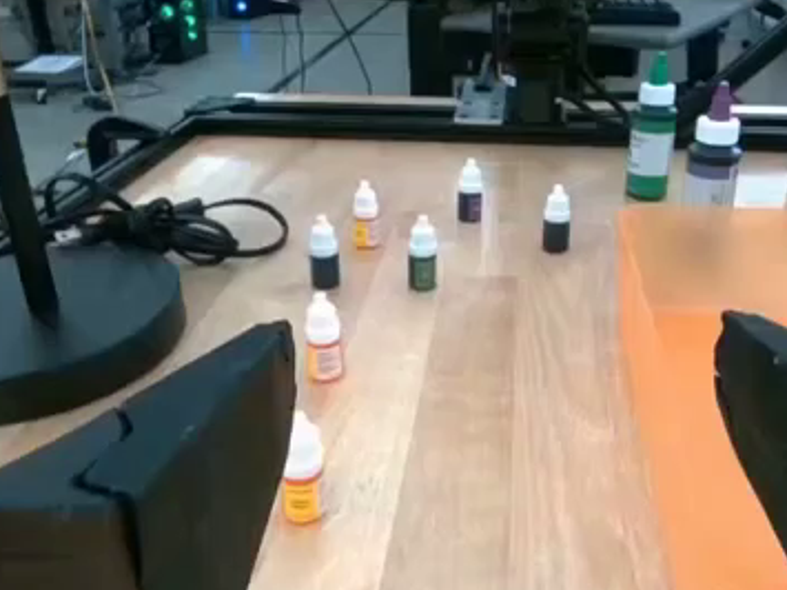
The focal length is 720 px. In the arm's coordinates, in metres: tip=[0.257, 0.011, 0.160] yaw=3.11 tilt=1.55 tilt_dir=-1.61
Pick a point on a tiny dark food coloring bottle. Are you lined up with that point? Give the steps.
Tiny dark food coloring bottle: at (557, 202)
Spot straight below the gripper: below the picture
Error right in the picture ≈ 0.079 m
Error up in the picture ≈ 0.391 m
Picture right, in the arm's axes = (cos(yaw), sin(yaw)) = (cos(3.11), sin(3.11)) = (-1.000, 0.032)
Picture up, in the arm's axes = (-sin(yaw), cos(yaw)) = (-0.032, -1.000)
Move = error right * picture right + error up * picture up = 0.079 * (-1.000, 0.032) + 0.391 * (-0.032, -1.000) = (-0.092, -0.388) m
Target = tip + move = (0.257, 0.011) + (-0.092, -0.388) = (0.165, -0.377) m
Distance to move = sqrt((-0.092)^2 + (-0.388)^2) = 0.399 m
Lined up (within 0.02 m)? 0.399 >= 0.02, so no
